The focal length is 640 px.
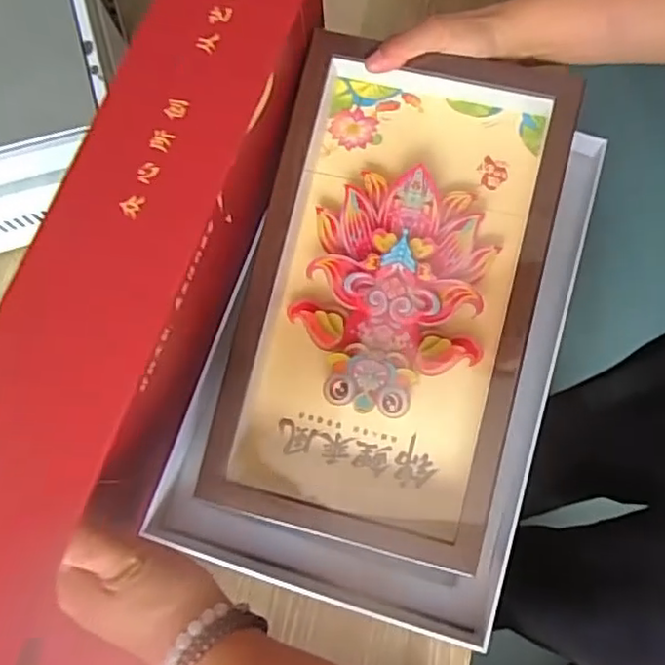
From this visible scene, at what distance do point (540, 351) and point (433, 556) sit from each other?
0.17m

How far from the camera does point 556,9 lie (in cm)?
41.1

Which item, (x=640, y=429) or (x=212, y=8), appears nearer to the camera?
(x=212, y=8)

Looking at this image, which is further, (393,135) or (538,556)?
(538,556)

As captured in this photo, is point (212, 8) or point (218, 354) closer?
point (212, 8)

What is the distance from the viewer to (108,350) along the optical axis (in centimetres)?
21.4

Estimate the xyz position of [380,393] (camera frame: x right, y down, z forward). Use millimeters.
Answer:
(35, 43, 450)

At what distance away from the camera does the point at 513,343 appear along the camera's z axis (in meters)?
0.46

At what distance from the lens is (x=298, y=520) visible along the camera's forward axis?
45.5 cm

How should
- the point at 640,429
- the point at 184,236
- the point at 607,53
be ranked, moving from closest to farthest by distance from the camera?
the point at 184,236 → the point at 607,53 → the point at 640,429

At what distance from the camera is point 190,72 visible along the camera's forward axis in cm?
23.3

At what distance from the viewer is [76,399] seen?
0.689 feet

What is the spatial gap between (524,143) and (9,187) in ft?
1.26

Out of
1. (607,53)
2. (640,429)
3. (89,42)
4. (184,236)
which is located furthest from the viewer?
(640,429)

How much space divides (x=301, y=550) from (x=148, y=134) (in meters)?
0.34

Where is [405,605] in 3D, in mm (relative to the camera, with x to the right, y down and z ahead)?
(53, 195, 469)

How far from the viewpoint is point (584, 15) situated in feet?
1.32

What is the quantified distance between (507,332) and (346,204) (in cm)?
15.3

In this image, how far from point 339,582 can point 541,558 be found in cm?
22.7

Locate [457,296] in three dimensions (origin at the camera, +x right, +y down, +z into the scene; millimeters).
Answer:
(91, -26, 452)

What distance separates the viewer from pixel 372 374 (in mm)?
450

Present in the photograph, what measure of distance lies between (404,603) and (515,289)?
240 millimetres

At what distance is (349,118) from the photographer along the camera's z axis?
19.24 inches
